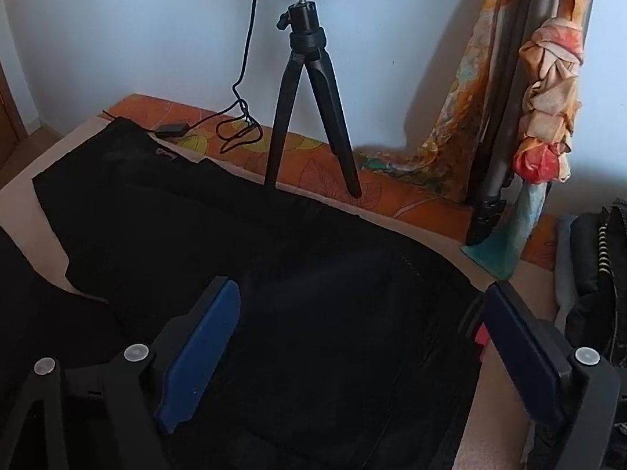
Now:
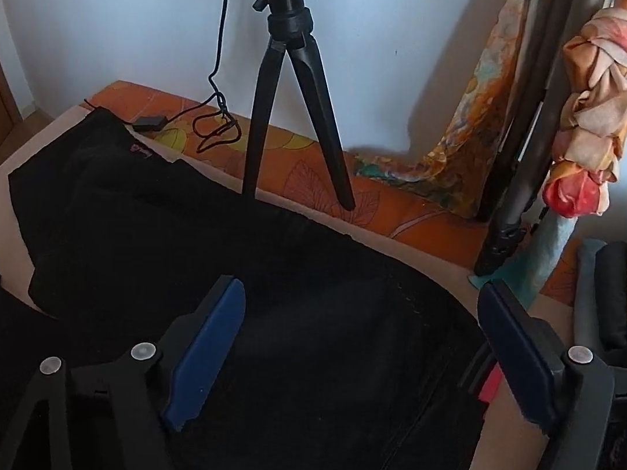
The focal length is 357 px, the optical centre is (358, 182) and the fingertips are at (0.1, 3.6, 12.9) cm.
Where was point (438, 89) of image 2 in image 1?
[428, 91]
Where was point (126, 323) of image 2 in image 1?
[159, 299]
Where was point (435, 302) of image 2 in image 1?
[434, 267]
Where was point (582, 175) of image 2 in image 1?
[542, 148]
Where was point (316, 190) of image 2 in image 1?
[327, 182]
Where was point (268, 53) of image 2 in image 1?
[290, 64]
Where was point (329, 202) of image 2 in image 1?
[339, 191]
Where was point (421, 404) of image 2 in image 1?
[426, 348]
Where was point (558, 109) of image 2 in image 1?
[520, 98]
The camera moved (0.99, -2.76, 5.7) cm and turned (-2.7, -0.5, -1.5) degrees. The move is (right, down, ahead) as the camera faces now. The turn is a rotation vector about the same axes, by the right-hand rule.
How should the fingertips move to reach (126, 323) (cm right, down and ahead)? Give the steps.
Same point in image 1: (159, 299)
Lens distortion: too large to triangulate
Estimated depth ≈ 20.3 cm
Right of the camera ≈ -16.8 cm
Down from the camera ≈ 10.2 cm
From the fingertips = (right, down, depth) - fingertips = (-16.8, 10.2, 20.3) - (0.1, 3.6, 12.9) = (-16.9, 6.6, 7.4) cm
Between the fingers? no
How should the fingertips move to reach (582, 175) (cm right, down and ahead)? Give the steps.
Same point in image 1: (542, 148)
Lens distortion: too large to triangulate
Estimated depth ≈ 17.0 cm
Right of the camera ≈ 12.4 cm
Down from the camera ≈ -0.4 cm
From the fingertips = (right, down, depth) - fingertips = (12.4, -0.4, 17.0) - (0.1, 3.6, 12.9) = (12.3, -4.0, 4.1) cm
Between the fingers? no
